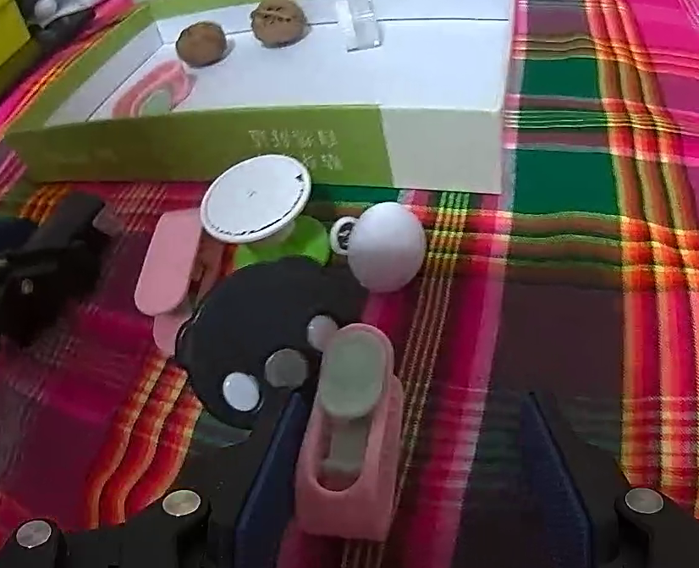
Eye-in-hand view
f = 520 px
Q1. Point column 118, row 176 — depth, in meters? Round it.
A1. 0.22 meters.

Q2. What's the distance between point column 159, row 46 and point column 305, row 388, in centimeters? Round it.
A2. 30 centimeters.

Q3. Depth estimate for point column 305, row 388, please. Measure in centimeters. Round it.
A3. 13 centimeters.

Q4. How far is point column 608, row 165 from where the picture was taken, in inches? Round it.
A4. 7 inches.

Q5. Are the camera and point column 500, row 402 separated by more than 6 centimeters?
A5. Yep.

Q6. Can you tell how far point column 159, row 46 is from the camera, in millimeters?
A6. 319 millimeters.

